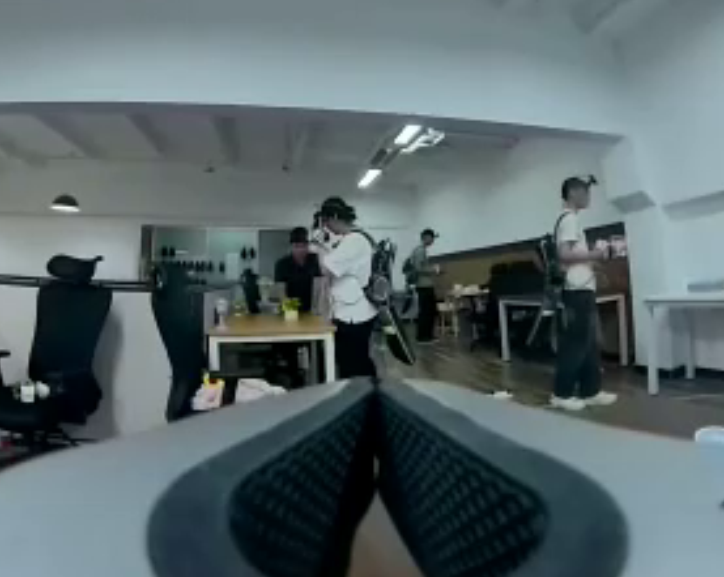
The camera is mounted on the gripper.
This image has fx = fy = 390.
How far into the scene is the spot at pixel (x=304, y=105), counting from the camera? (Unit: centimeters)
231.3 cm
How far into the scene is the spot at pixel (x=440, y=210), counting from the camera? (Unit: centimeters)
550.6 cm
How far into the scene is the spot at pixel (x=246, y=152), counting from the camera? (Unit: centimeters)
494.4 cm
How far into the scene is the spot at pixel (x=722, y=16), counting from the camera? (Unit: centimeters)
178.2 cm
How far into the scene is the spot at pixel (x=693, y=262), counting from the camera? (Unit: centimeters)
266.9 cm
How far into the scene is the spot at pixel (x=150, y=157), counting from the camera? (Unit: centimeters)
496.7 cm
